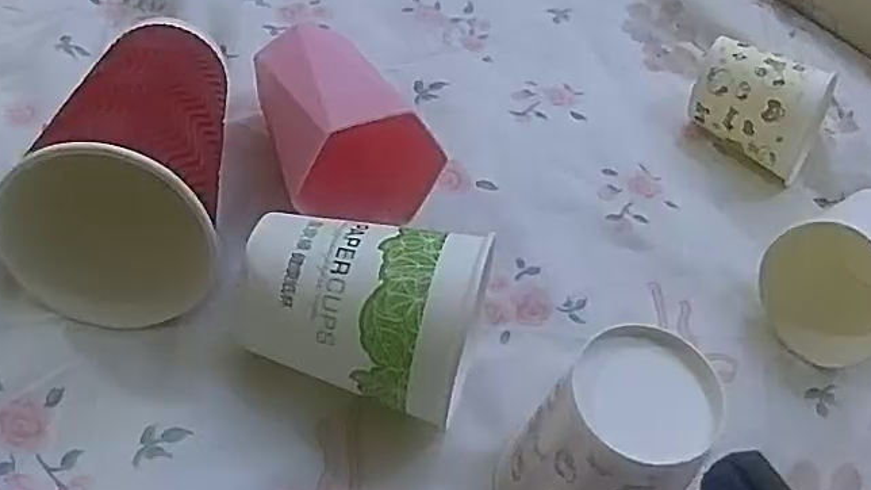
After a pan to centre the small printed cup located at (758, 107) that stops halfway, on which side of centre does the small printed cup located at (758, 107) remain, right or left?
right

Sweeping a vertical line from the image's left edge toward its right, would it reach the green-and-white cup located at (372, 317) before the white cup located at (839, 276)?
yes

A lid slides in horizontally and hides the white cup located at (839, 276) only after hiding the red cup located at (122, 175). From which side of the image does it enter: left or right?
left

When the red cup located at (122, 175) is pulled away from the green-and-white cup located at (372, 317), which side of the red cup located at (122, 175) goes last, left or right?
right

A robot computes the horizontal offset from the small printed cup located at (758, 107) to the pink cup located at (345, 141) in image pixels, with x increasing rightward. Is that offset positive or negative?
negative

